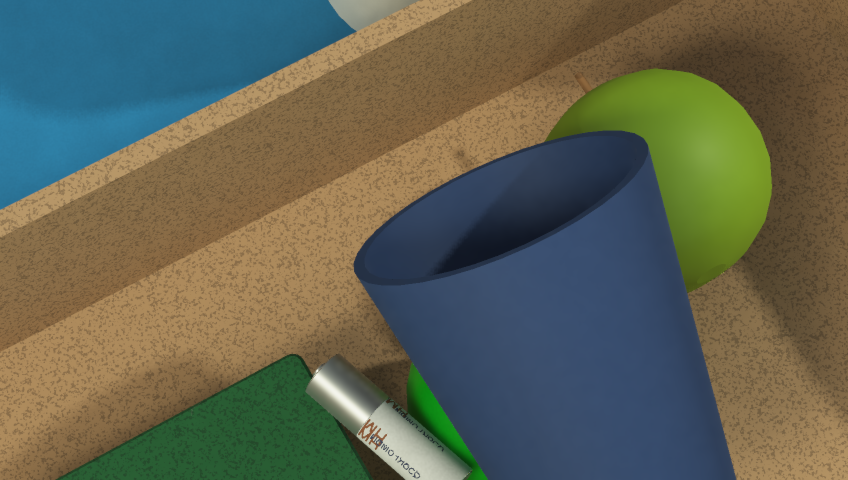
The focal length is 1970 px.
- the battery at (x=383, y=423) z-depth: 54 centimeters
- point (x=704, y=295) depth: 61 centimeters
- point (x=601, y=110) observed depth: 56 centimeters
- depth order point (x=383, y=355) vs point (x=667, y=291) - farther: point (x=383, y=355)
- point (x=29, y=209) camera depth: 54 centimeters
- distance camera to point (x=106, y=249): 58 centimeters
